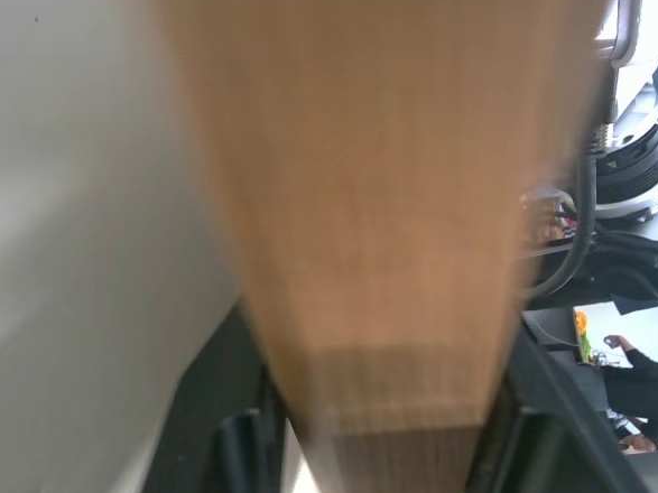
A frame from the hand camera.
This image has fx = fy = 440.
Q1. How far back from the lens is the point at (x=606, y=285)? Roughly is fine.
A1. 29 cm.

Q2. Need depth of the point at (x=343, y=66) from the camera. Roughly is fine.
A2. 5 cm.

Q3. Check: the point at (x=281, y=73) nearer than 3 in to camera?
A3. Yes.

